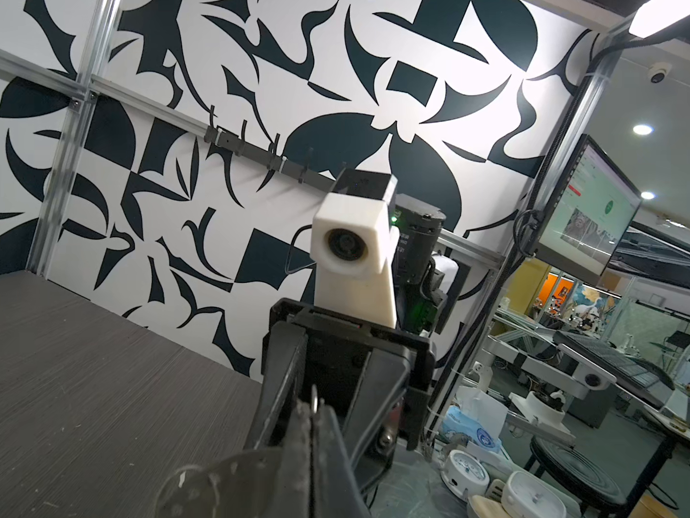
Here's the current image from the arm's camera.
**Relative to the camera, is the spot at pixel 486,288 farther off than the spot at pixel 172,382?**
Yes

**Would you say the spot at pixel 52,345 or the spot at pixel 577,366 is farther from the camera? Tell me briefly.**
Farther: the spot at pixel 577,366

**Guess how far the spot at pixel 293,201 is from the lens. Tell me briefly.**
It's roughly 742 millimeters from the lens.

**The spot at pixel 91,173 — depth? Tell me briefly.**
The spot at pixel 91,173 sits about 722 millimeters away.

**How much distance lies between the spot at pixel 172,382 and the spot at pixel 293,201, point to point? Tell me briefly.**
roughly 429 millimeters

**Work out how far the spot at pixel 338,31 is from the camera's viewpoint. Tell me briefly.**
The camera is 690 millimeters from the spot at pixel 338,31.

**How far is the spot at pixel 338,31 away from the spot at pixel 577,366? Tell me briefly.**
My estimate is 830 millimeters.

